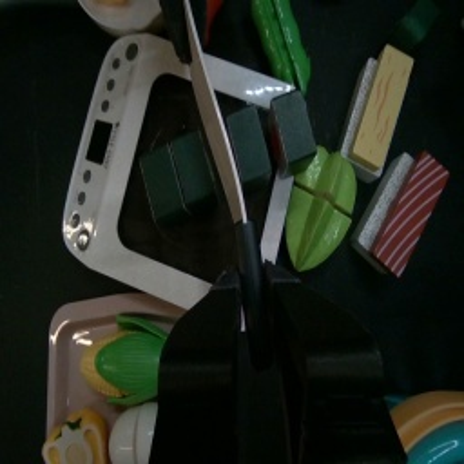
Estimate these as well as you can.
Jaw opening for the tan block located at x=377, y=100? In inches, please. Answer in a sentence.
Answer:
From the image, the width of the tan block located at x=377, y=100 is estimated at 1.6 inches.
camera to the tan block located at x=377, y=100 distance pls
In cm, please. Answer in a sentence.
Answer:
The tan block located at x=377, y=100 has a depth from the camera of 24.8 centimeters.
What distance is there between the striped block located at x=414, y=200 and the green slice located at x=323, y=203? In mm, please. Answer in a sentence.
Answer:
distance from the striped block located at x=414, y=200 to the green slice located at x=323, y=203 is roughly 80 millimeters
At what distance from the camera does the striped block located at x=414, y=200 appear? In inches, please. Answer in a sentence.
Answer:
Looking through the camera, the striped block located at x=414, y=200 is about 9.4 inches away.
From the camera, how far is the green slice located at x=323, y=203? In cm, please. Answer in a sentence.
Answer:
The green slice located at x=323, y=203 lies at roughly 23.3 centimeters from the camera.
